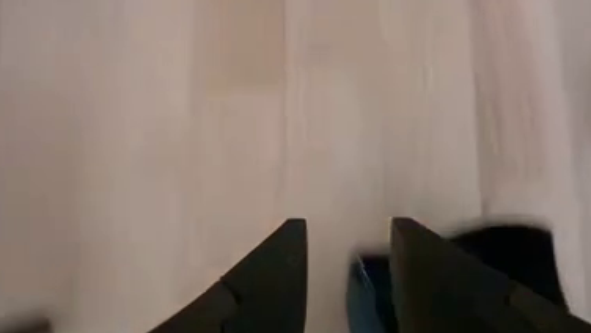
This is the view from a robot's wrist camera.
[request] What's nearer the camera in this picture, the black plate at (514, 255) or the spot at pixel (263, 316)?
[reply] The nearer one is the spot at pixel (263, 316).
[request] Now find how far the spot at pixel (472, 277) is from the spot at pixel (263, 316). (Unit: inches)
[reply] The distance is about 1.2 in.
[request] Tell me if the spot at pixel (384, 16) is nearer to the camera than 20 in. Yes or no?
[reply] Yes
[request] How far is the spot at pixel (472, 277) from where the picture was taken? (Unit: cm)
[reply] The camera is 7.5 cm from the spot at pixel (472, 277).
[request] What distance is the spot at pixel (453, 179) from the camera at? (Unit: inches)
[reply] About 9.5 in.
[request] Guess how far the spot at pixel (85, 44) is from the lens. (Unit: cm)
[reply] It's about 24.4 cm away.
